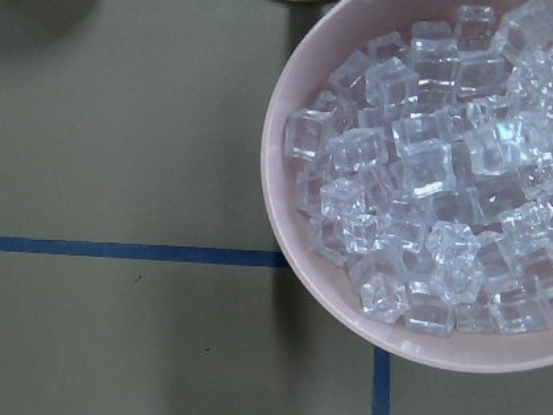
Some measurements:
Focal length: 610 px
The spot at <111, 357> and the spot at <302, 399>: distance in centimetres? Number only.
12.7

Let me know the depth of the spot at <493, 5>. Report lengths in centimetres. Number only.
33.7

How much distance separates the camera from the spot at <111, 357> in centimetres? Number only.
39.6

